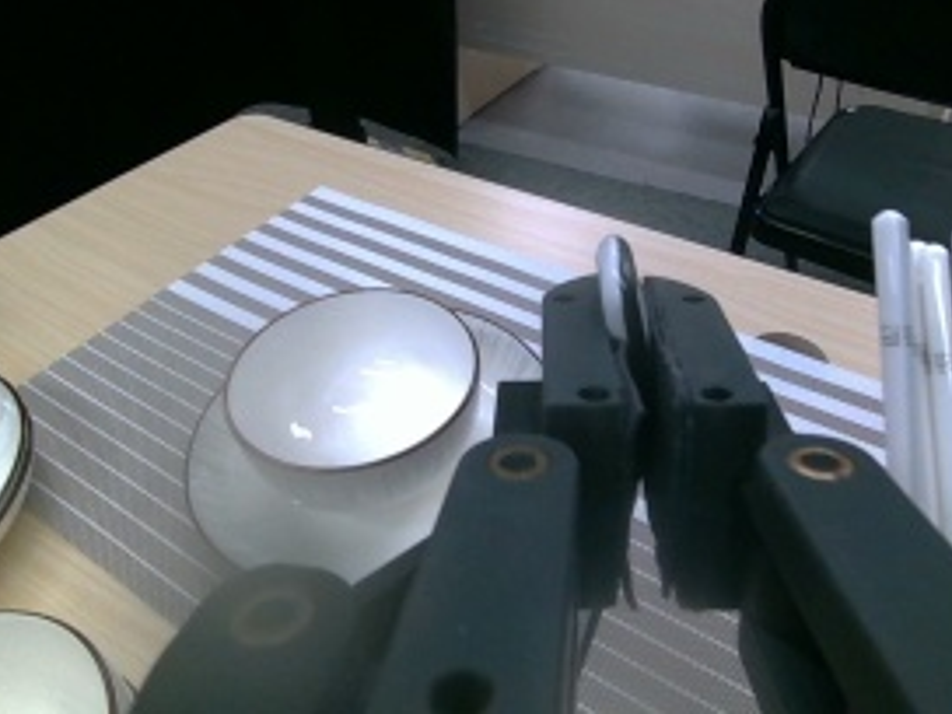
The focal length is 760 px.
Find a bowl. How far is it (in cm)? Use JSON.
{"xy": [351, 372], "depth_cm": 37.6}
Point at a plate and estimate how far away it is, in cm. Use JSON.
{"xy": [264, 516], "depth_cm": 36.4}
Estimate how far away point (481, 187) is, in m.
0.613
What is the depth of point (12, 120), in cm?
131.9
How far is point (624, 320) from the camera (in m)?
0.099
